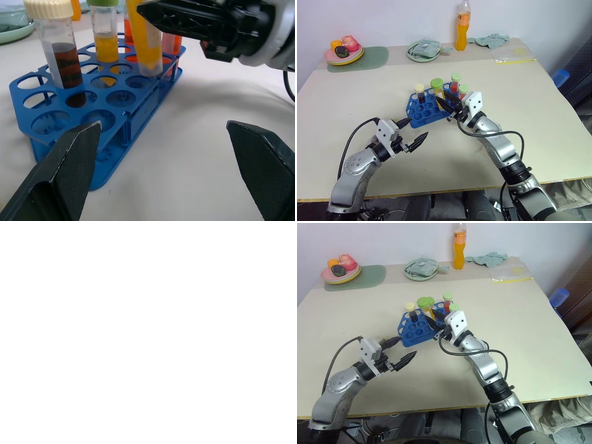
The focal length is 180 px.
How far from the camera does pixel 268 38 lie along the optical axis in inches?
6.15

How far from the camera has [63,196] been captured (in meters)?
0.061

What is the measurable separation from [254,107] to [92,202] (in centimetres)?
22.5

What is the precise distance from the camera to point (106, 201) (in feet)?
0.456

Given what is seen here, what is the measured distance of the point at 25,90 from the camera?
0.576ft

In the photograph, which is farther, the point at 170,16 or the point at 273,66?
the point at 273,66

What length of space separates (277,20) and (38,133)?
21.8cm

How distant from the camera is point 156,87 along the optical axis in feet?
0.686

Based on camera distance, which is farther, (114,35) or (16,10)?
(16,10)

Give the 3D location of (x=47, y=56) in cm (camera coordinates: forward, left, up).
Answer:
(16.9, 9.3, 5.1)

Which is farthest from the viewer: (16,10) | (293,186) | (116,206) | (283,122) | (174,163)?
(16,10)

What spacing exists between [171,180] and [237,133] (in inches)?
3.31

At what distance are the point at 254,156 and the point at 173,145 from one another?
0.367 feet

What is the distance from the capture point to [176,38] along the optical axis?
10.01 inches

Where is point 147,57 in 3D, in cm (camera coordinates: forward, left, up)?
(20.1, 0.0, 5.9)

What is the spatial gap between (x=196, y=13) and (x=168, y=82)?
137 millimetres

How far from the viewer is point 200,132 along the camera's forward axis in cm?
20.1

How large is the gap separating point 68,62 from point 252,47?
17.0cm

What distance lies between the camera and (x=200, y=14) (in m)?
0.142

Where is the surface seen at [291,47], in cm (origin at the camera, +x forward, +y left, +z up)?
(16.0, -12.8, 5.7)

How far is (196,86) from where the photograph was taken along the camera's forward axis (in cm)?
27.8

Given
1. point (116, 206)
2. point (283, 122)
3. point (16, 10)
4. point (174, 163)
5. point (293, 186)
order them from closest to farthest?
point (293, 186)
point (116, 206)
point (174, 163)
point (283, 122)
point (16, 10)

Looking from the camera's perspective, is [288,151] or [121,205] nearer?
[288,151]
